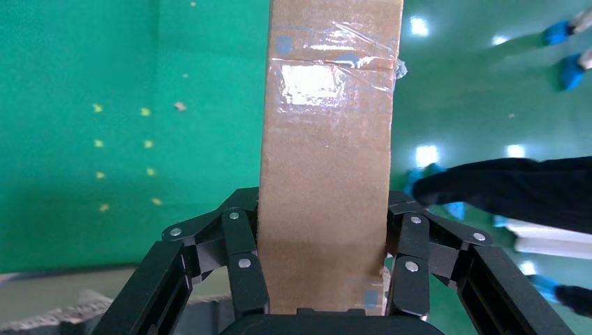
**Say how much deeper the surface at <448, 142> sits than the surface at <381, 21>.**
885mm

**What is the distance between the camera and the surface at <286, 27>?**
113mm

**Pick the nearer of the surface at <313, 40> and the surface at <75, 155>.**
the surface at <313, 40>

**Checking: how far is the surface at <381, 21> from the surface at <286, 27>?**
36mm

**Can you tell how far the surface at <446, 21> is from the camera?**
1014mm

**Depth of the surface at <335, 49> from the viewer?**
115mm

**How far apart, point to point, are the surface at <448, 142> and the surface at <335, 49>?**
1009mm

